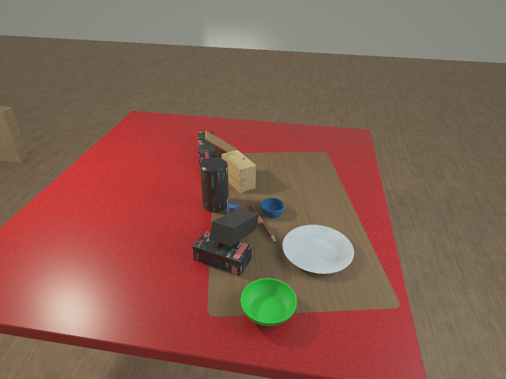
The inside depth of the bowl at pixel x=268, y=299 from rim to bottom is 1 inch.
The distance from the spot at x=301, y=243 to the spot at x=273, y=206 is 6 inches.
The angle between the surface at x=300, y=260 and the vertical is 70 degrees.
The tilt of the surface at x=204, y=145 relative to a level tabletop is 0 degrees.
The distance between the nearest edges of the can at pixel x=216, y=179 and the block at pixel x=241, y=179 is 2 inches.
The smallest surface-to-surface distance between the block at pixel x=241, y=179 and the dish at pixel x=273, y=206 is 3 inches.
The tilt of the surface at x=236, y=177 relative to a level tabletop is 90 degrees.
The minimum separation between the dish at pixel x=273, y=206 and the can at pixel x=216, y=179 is 3 inches.
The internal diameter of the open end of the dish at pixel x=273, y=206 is 2 inches.
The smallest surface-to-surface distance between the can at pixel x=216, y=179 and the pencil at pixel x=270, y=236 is 2 inches.
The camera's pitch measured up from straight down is 56 degrees.
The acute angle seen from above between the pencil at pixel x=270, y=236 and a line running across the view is 68 degrees.
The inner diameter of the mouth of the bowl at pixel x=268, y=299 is 4 inches.
